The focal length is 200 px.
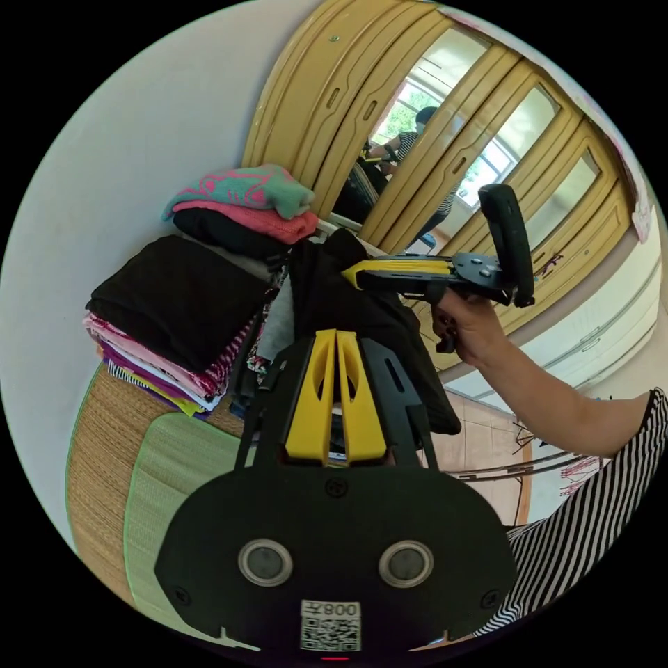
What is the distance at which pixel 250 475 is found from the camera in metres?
0.05

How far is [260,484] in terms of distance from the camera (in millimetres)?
46

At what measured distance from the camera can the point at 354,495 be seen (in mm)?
45

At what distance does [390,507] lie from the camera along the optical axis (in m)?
0.04

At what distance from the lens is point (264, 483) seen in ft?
0.15

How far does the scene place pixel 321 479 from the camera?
0.05 m

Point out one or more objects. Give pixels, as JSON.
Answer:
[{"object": "black pants", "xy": [362, 305]}]

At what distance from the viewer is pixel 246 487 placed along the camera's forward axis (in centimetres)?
4.5
